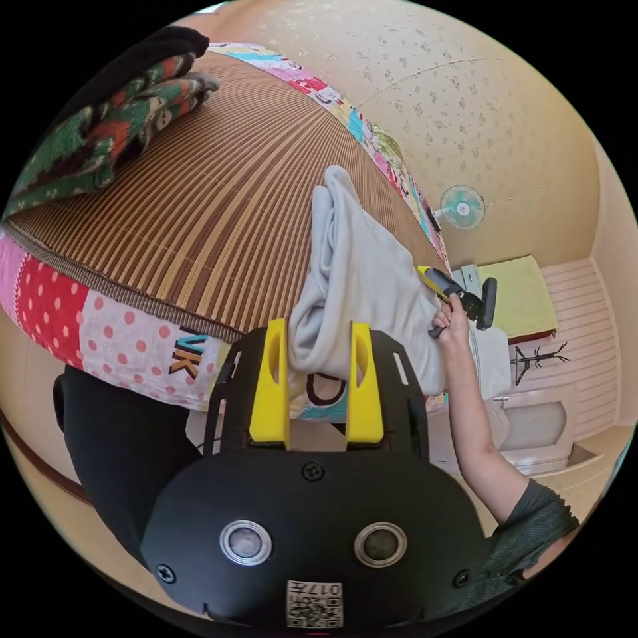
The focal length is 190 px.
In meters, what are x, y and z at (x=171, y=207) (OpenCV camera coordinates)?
(-0.136, -0.108, 0.118)

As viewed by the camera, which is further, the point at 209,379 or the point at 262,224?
the point at 262,224

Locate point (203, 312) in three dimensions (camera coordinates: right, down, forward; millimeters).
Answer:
(-95, -10, 135)

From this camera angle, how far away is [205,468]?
0.138 ft

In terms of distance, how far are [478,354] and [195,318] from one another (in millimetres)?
1005

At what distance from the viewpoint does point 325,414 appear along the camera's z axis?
0.245 m

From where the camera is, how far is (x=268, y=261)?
18.8cm

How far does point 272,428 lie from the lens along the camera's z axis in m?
0.063

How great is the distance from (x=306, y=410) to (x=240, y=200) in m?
0.260

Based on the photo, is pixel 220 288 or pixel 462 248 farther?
pixel 462 248

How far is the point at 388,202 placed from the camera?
1.826 ft

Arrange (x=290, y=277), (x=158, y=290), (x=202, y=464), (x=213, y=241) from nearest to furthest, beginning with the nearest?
1. (x=202, y=464)
2. (x=158, y=290)
3. (x=213, y=241)
4. (x=290, y=277)

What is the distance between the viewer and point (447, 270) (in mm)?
1129

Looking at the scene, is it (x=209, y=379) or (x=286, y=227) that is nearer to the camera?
(x=209, y=379)

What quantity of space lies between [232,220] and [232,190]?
4.5 cm

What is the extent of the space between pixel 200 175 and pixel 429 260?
0.936 meters

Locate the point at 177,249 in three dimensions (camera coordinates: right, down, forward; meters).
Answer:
(-0.120, -0.063, 0.122)

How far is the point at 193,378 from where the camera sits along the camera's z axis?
13.3 cm

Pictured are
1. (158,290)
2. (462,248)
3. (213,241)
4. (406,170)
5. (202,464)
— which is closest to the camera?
(202,464)

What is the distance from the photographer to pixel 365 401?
0.074 metres

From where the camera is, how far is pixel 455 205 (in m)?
1.057

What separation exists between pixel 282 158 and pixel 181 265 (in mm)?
246

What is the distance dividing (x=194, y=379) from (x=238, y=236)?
14.1cm
